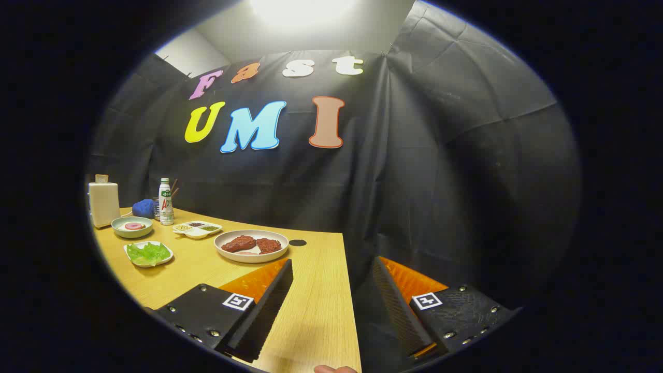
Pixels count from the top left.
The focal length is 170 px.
The range from the camera to pixel column 358, row 166 is 0.66 m.
In this photo, of pixel column 358, row 71 and pixel column 448, row 218, the more distant one is pixel column 358, row 71.
Pixel column 260, row 143 appears at a camera distance of 0.66 m.
The camera's distance to pixel column 424, row 173 comes out to 0.56 m.
Pixel column 241, row 105 lies at roughly 0.68 m from the camera.
In camera coordinates, pixel column 190, row 194 has a depth of 0.65 m.
The direct distance between pixel column 358, row 166 and pixel column 190, row 194 works out to 0.86 m.
